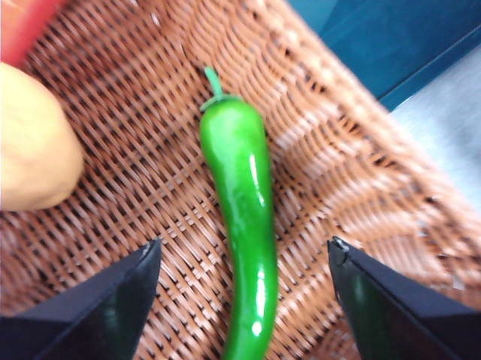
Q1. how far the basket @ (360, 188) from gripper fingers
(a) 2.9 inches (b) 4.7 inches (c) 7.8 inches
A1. a

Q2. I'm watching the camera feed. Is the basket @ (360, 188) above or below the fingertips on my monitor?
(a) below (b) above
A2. b

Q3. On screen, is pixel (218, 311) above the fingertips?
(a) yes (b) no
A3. b

